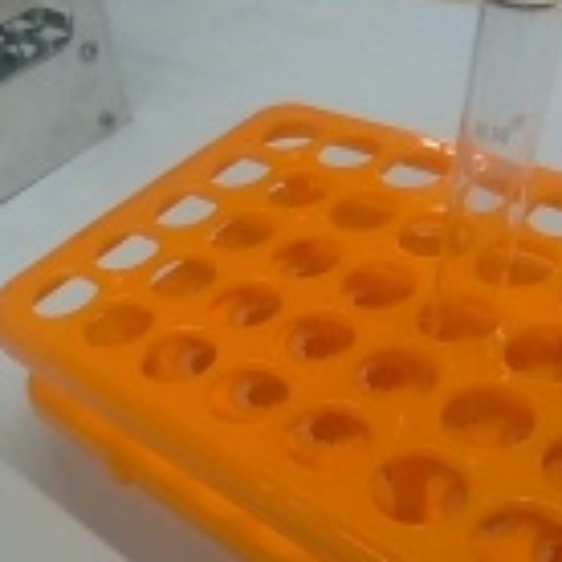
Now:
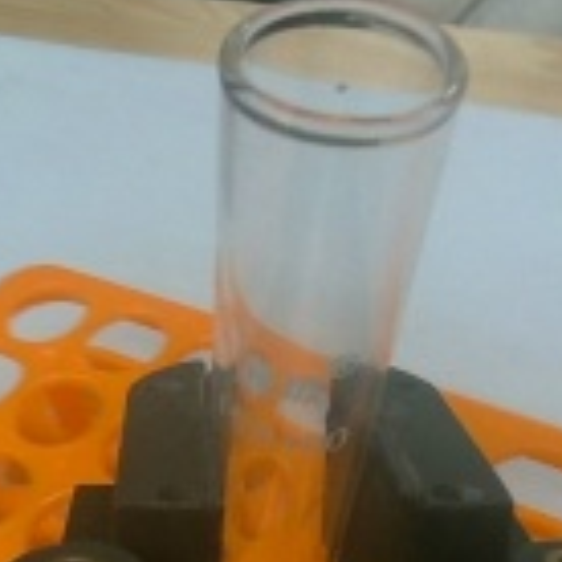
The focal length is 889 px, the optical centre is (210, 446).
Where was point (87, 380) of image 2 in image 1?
[317, 173]
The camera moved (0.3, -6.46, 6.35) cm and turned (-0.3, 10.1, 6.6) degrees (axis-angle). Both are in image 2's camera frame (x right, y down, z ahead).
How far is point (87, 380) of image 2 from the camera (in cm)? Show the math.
Same point in image 1: (317, 173)
Lens distortion: small
With the camera's turn undone = (317, 173) rotated by (0.3, -10.1, -6.6) degrees = (128, 167)
Shift in y = 167 - 380 = -213 px
Pixels from centre = 167 - 446 = -279 px
Depth = (focal length × move down - pixels from centre × move ahead) / shift = (889 × (-6.46) - (-279) × 6.35) / (-213) = (-5742.94 - (-1771.65)) / (-213) = -3971.29 / (-213) = 18.6 cm
